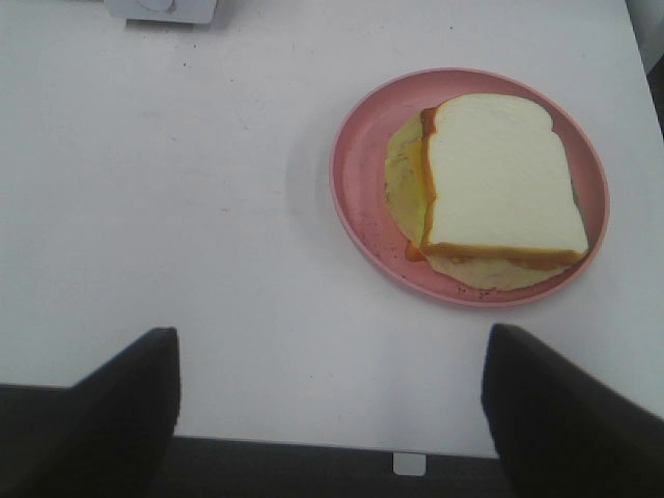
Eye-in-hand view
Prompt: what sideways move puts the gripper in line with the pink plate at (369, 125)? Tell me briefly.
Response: Around 39 mm right.

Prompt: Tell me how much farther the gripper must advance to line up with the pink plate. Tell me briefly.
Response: 333 mm more.

